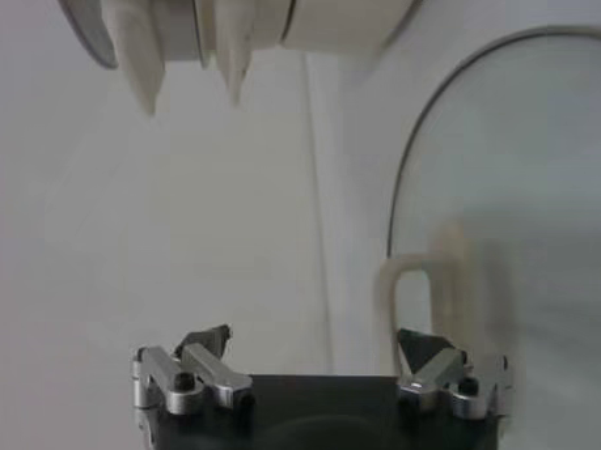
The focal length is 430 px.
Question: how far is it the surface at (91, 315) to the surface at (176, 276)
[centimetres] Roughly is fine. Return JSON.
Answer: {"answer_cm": 12}

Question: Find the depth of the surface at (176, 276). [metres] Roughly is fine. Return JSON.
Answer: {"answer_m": 0.59}

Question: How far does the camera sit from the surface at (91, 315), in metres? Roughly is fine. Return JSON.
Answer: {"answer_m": 0.57}

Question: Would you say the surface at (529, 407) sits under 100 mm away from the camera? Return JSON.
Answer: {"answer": false}

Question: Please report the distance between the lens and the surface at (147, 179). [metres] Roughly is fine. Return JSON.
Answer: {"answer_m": 0.59}

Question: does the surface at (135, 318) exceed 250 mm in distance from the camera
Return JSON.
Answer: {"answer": true}

